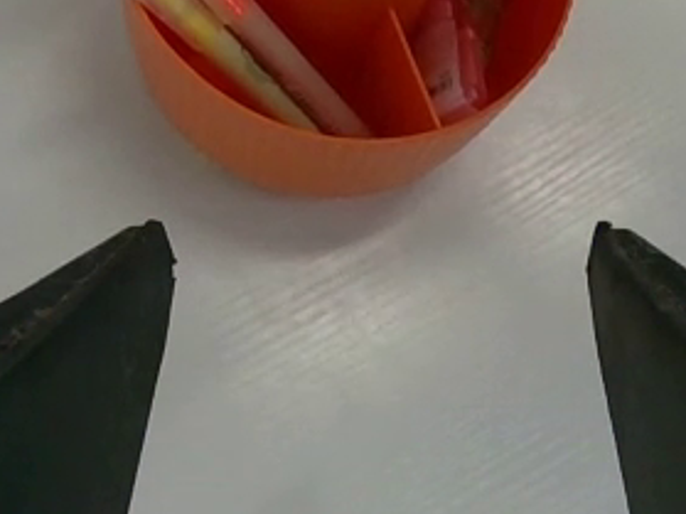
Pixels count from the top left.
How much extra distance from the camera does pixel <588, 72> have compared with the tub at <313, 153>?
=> approx. 10.1 centimetres
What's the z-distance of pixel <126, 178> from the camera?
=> approx. 36.3 centimetres
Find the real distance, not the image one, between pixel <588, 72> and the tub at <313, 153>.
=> approx. 15.9 centimetres
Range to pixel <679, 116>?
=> approx. 40.3 centimetres
